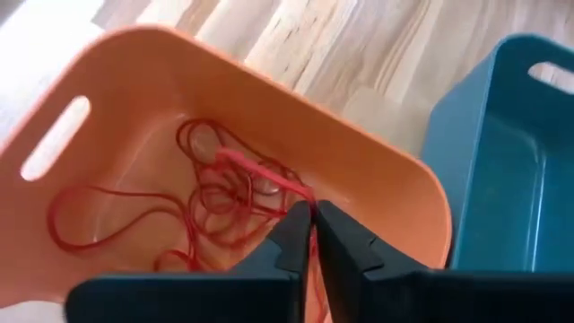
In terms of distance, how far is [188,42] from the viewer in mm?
147

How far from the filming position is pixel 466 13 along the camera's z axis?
0.293m

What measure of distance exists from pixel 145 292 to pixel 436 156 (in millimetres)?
217

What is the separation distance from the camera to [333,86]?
0.248 meters

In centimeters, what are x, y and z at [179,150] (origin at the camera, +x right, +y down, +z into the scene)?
(-7.9, -1.0, 20.9)

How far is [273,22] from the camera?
250 millimetres

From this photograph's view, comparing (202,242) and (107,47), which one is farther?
(202,242)

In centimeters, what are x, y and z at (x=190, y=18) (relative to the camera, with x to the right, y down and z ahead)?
(-8.1, -11.9, 23.6)

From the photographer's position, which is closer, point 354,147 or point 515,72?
point 354,147

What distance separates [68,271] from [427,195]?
202 millimetres

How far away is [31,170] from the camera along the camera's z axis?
143 mm

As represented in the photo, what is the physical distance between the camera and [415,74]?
0.267m

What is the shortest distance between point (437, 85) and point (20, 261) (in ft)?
1.044

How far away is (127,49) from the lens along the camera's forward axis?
14.9 cm

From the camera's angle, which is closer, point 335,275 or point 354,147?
point 335,275

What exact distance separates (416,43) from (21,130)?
0.978 feet

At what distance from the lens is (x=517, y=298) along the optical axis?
1.41 inches

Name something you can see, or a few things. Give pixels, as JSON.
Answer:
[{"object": "red band", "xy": [268, 178]}]
